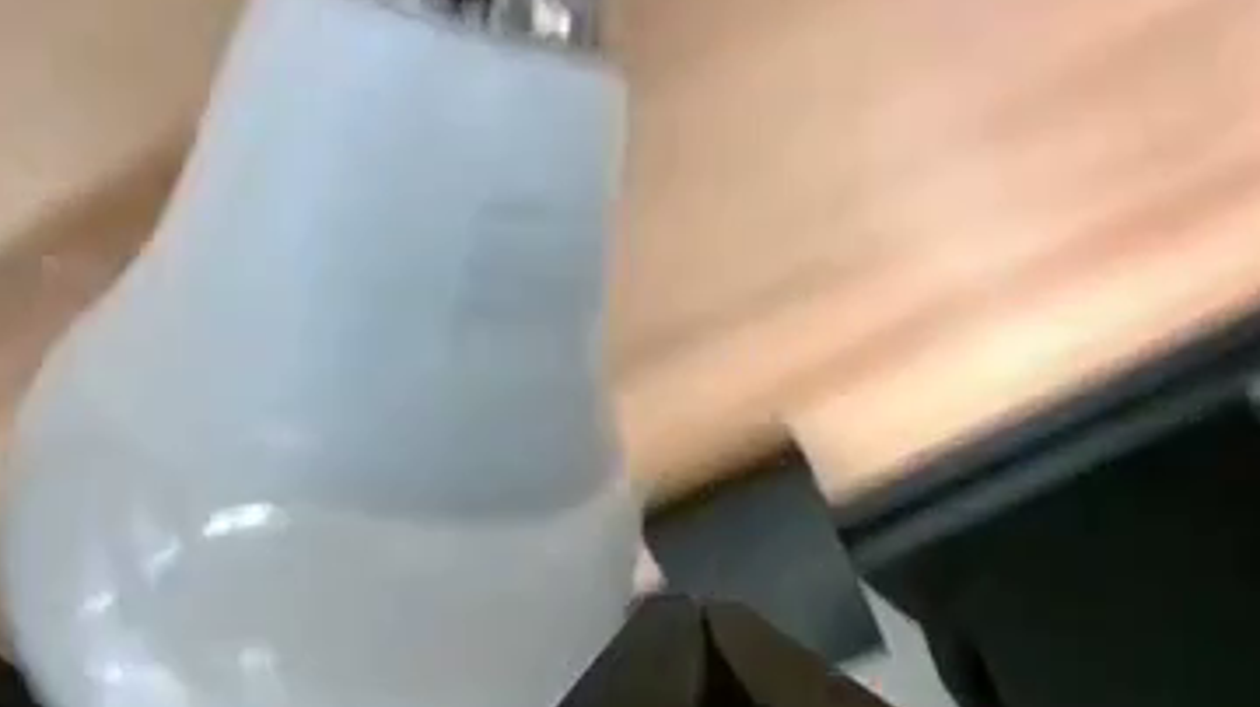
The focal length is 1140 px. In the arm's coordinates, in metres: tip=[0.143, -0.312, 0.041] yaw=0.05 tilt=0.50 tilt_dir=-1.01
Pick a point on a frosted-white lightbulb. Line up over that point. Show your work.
Frosted-white lightbulb: pixel (344, 474)
Where the gripper would land: (535, 334)
Offset right in the image ≈ -0.025 m
Offset up in the image ≈ 0.012 m, ignoring height (the point only appears below the landing spot because of the viewpoint)
Image right, in the arm's axes = (cos(yaw), sin(yaw)) = (cos(0.05), sin(0.05)) = (0.999, 0.050)
Image up, in the arm's axes = (-sin(yaw), cos(yaw)) = (-0.050, 0.999)
Move = offset right × image right + offset up × image up = -0.025 × (0.999, 0.050) + 0.012 × (-0.050, 0.999) = (-0.026, 0.011) m
Target = tip + move = (0.143, -0.312) + (-0.026, 0.011) = (0.117, -0.301) m
Distance to move = √((-0.026)² + 0.011²) = 0.028 m
Lined up to begin with (within 0.02 m)? 0.028 ≥ 0.02, so no
